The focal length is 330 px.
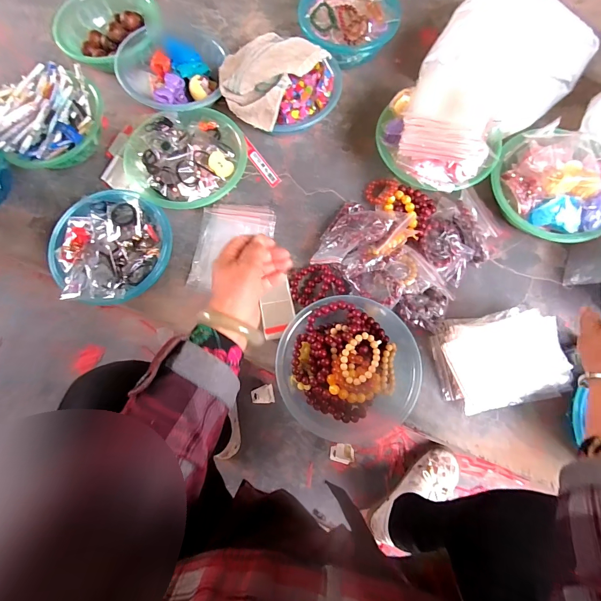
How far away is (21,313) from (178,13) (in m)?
0.881

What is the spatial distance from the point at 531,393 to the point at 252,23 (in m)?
1.048

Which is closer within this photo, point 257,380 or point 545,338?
point 545,338

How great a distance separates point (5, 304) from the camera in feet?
2.883

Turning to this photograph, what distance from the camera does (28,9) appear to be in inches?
33.11

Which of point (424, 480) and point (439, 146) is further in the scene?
point (424, 480)

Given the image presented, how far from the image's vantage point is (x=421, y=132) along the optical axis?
57.4 centimetres

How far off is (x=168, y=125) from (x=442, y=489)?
93.3 cm

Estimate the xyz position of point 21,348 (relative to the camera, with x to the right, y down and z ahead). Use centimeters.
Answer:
(-73.0, 12.5, 85.0)

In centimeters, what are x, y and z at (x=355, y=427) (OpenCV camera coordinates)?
(9.4, 21.7, 55.7)

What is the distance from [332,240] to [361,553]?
48.8cm

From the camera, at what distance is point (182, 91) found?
2.369ft

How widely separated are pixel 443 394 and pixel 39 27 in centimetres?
132.9

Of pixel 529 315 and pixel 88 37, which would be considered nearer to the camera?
pixel 529 315

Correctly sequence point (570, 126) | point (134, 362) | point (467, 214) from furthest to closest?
point (570, 126)
point (467, 214)
point (134, 362)

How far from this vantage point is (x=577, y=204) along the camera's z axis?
577 millimetres

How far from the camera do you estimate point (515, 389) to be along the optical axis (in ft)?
1.885

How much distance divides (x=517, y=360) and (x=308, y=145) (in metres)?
0.597

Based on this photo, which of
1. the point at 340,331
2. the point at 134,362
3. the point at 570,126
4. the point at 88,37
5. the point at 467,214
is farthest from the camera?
the point at 88,37

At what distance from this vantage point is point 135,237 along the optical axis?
1.929 ft

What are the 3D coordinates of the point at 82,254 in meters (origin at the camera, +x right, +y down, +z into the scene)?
(-0.388, -0.082, 0.579)

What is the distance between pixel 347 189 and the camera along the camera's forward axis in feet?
2.285

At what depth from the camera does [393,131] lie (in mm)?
645
